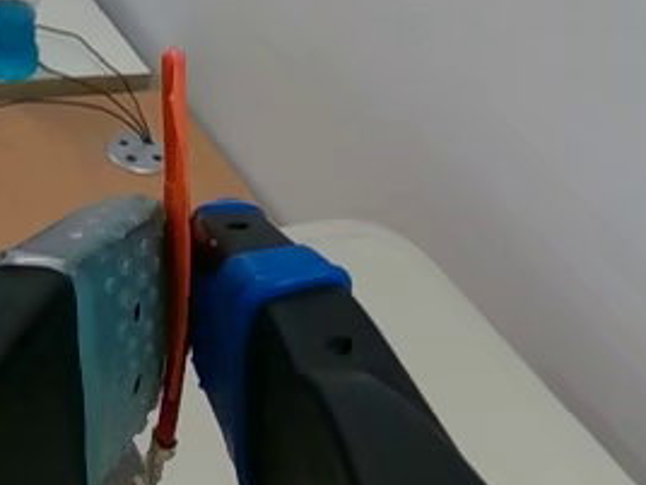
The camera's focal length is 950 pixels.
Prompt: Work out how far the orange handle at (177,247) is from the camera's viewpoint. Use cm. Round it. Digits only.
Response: 12

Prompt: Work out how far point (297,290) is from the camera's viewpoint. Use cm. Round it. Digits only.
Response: 10

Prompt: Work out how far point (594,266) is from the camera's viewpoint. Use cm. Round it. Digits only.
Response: 73

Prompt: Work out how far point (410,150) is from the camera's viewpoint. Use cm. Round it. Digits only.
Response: 86

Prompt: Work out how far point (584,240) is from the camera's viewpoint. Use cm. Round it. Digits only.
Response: 73

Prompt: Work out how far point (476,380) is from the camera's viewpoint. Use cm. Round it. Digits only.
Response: 61

